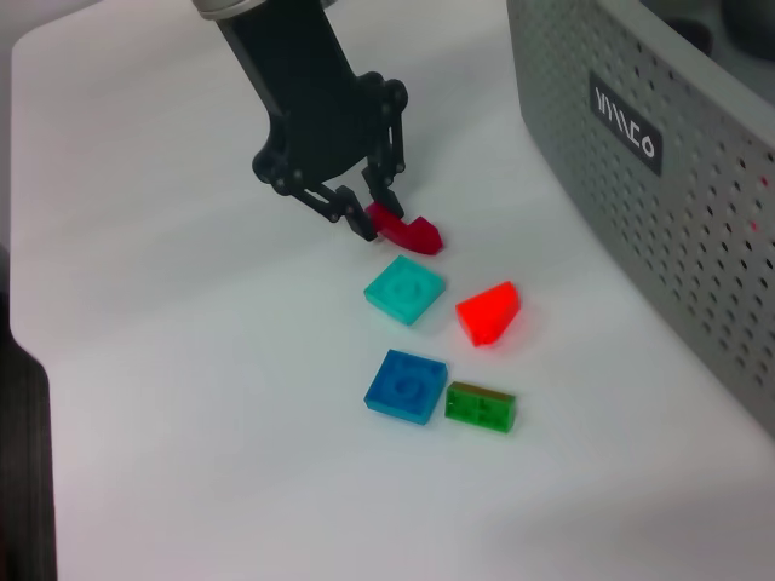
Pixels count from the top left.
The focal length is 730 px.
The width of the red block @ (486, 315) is 2 cm.
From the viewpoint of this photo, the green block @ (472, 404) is 34 cm away.
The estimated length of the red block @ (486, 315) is 3 cm.
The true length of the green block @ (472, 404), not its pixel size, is 3 cm.
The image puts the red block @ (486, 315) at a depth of 37 cm.
